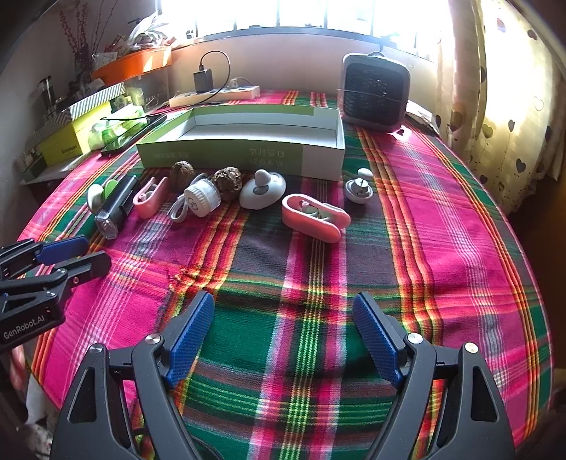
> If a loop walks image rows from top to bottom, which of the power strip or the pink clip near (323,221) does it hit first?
the power strip
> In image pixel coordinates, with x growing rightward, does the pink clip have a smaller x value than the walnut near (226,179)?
no
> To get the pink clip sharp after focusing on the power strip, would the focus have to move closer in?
yes
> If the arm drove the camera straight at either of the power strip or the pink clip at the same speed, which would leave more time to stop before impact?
the power strip
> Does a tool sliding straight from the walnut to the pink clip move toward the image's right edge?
yes
